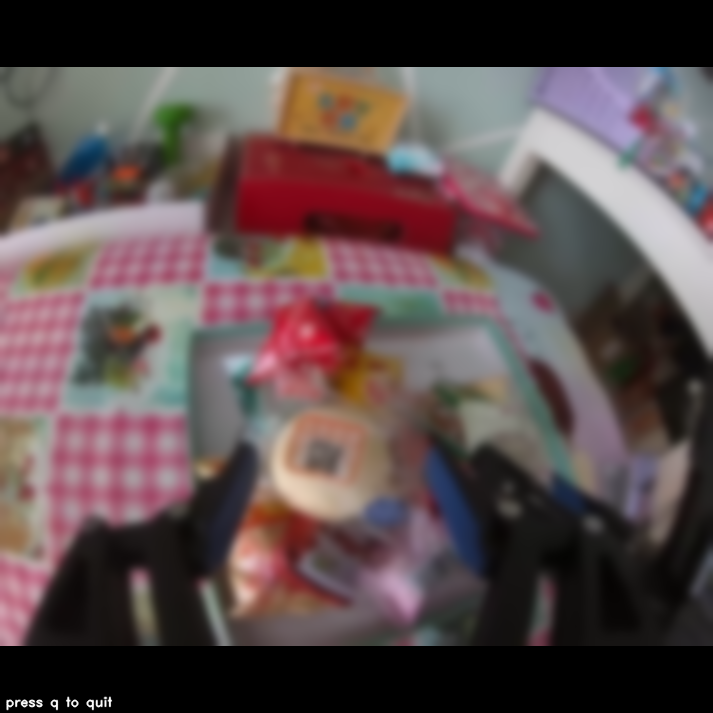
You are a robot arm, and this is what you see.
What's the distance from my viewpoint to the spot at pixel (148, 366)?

209 mm

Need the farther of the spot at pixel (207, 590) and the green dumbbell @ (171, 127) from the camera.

the green dumbbell @ (171, 127)

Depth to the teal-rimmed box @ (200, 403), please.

204 mm

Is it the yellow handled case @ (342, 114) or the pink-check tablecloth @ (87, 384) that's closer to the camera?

the pink-check tablecloth

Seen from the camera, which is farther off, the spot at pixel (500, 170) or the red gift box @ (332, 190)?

the spot at pixel (500, 170)

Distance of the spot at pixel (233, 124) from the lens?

439 mm

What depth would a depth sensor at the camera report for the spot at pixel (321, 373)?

166 mm

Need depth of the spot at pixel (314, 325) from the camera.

169 mm

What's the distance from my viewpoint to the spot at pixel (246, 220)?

359 mm

